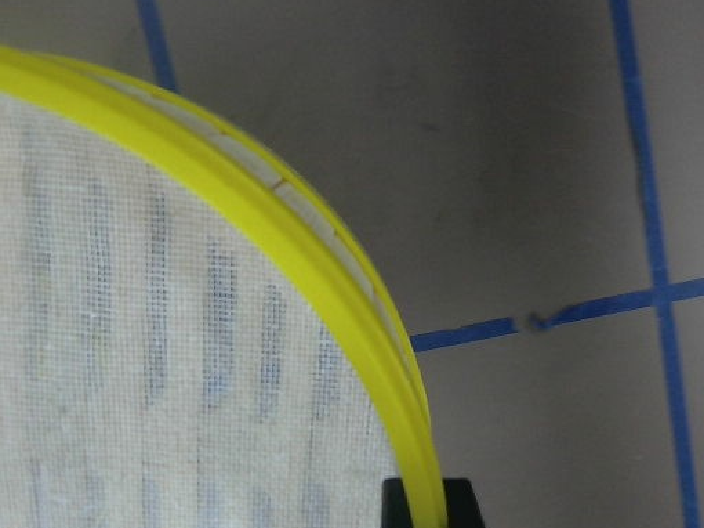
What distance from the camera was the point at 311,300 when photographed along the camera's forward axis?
0.371ft

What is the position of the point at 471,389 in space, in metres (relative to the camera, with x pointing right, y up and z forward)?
(0.068, -0.071, 0.359)

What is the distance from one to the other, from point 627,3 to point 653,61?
32 mm

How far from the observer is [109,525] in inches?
7.09

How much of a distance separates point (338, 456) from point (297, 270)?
7.1 cm

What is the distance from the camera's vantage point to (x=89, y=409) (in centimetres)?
17.5

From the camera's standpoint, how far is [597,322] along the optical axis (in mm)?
350

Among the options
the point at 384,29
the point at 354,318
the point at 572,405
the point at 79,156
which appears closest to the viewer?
the point at 354,318

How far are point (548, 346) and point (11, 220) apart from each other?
278mm

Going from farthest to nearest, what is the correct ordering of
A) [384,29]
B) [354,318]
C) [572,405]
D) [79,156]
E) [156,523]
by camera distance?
[572,405], [384,29], [156,523], [79,156], [354,318]

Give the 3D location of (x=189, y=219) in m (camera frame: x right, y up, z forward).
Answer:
(-0.039, 0.011, 0.155)

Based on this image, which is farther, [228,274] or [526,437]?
[526,437]

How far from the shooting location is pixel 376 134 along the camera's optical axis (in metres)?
0.338

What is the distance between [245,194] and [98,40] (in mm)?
276

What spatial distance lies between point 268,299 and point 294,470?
4.7cm

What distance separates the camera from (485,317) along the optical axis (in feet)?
1.153

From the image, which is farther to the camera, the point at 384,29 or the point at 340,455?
the point at 384,29

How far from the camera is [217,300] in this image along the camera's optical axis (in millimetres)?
161

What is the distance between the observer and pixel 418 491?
4.83 inches

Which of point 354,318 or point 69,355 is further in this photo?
point 69,355

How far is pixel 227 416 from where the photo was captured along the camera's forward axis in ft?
0.558

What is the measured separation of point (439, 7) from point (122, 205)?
0.752 feet

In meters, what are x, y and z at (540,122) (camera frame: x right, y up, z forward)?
(0.099, 0.075, 0.334)
